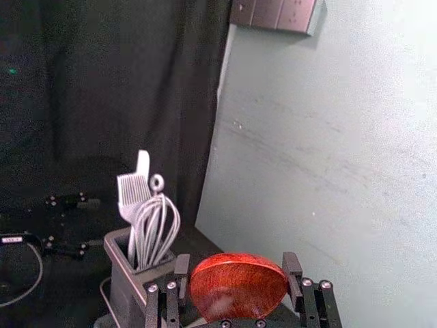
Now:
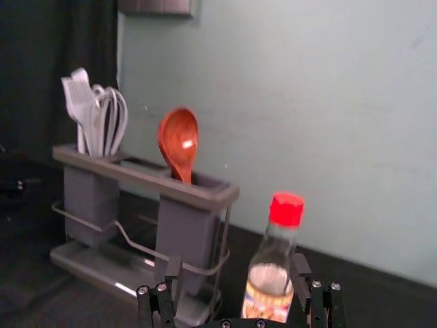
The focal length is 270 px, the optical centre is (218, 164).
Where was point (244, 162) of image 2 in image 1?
[337, 218]
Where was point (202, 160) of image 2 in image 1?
[288, 199]
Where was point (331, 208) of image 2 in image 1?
out of view
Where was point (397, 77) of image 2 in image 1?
out of view
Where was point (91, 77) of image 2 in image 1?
[192, 90]
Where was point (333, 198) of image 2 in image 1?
out of view
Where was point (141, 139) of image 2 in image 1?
[230, 158]
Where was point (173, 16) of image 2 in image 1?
[288, 32]
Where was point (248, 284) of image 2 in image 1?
out of view
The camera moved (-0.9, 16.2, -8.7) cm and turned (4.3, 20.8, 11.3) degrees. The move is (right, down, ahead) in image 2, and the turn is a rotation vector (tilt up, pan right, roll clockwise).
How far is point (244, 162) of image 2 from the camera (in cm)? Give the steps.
In image 1: (337, 218)
Lens distortion: small
Corrected for the turn = (337, 218) rotated by (-4.3, -20.8, -11.3) degrees = (243, 220)
Disparity in y = 220 - 162 = 58 px
Pixels from centre = 220 - 164 = 56 px
Depth = (focal length · move down - pixels from centre · move ahead) / disparity = (270 · 16.2 - 56 · (-8.7)) / 58 = (4374 - (-487.2)) / 58 = 4861.2 / 58 = 83.8 cm
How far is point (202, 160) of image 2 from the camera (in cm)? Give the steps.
In image 1: (288, 199)
Lens distortion: small
Corrected for the turn = (288, 199) rotated by (-4.3, -20.8, -11.3) degrees = (197, 214)
Disparity in y = 214 - 160 = 54 px
Pixels from centre = 214 - 164 = 50 px
Depth = (focal length · move down - pixels from centre · move ahead) / disparity = (270 · 16.2 - 50 · (-8.7)) / 54 = (4374 - (-435)) / 54 = 4809 / 54 = 89.1 cm
